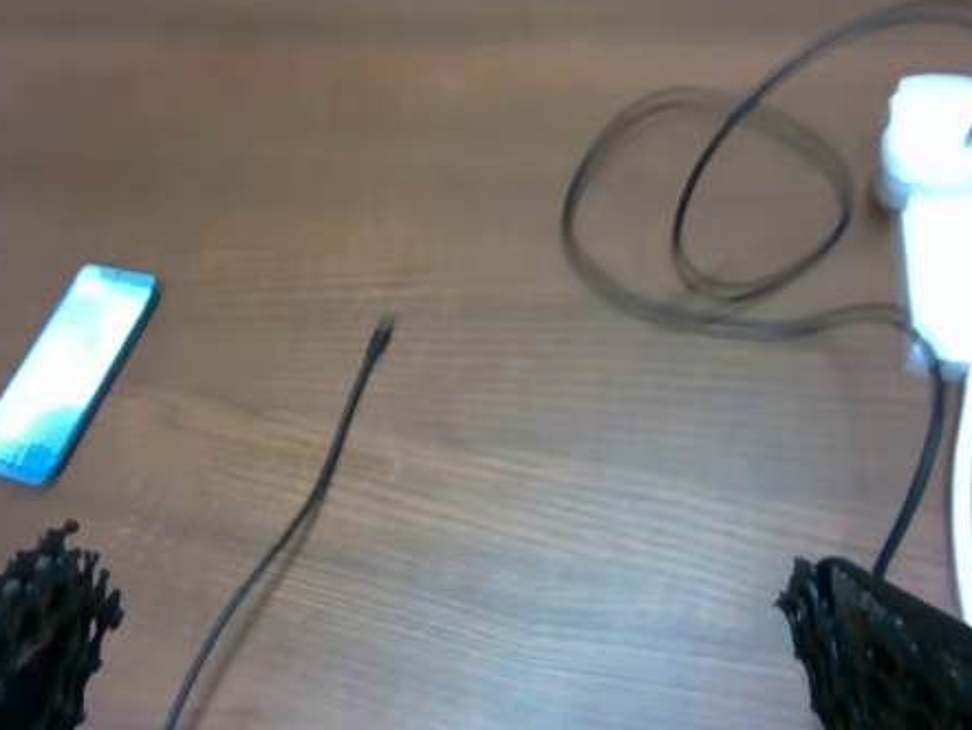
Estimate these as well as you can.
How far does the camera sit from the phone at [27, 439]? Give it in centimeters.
48 centimeters.
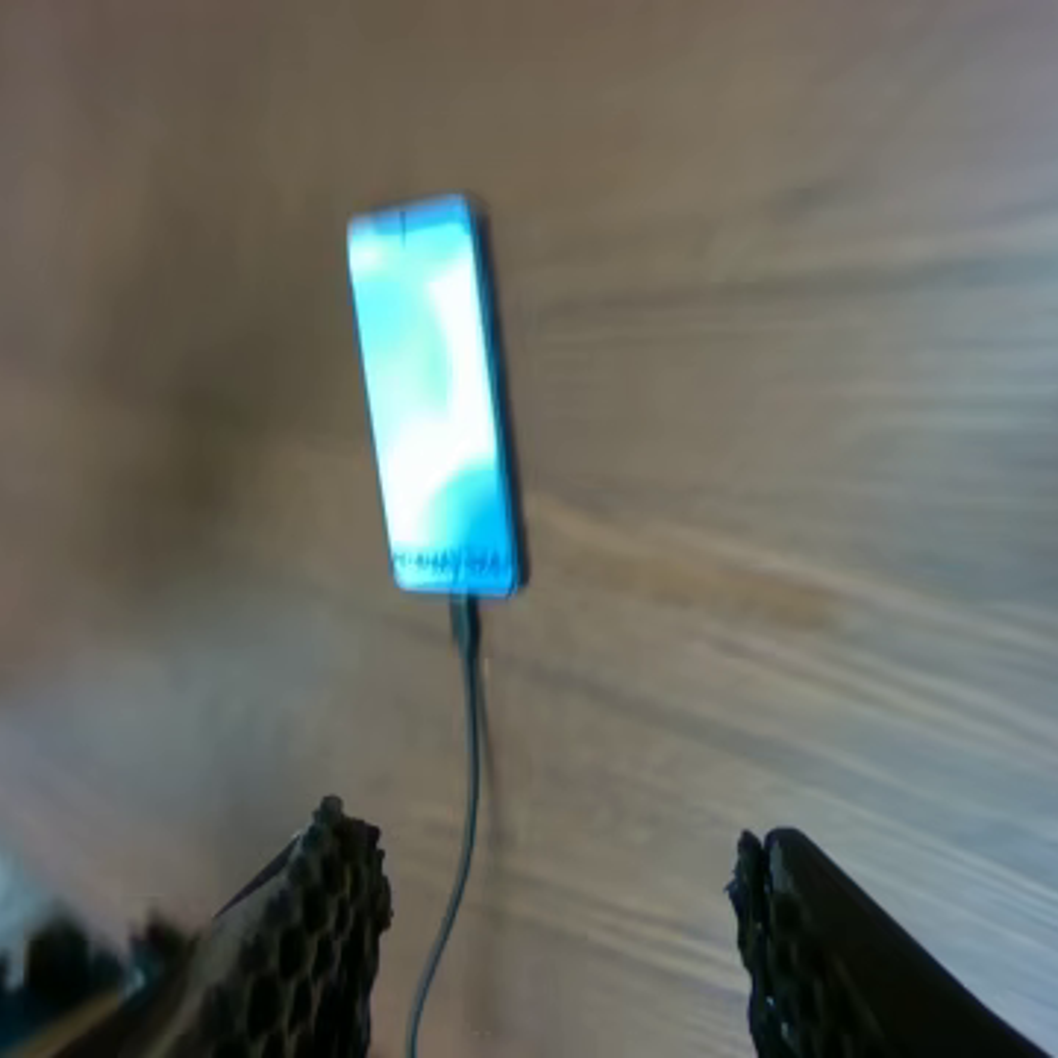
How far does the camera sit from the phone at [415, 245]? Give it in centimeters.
38 centimeters.
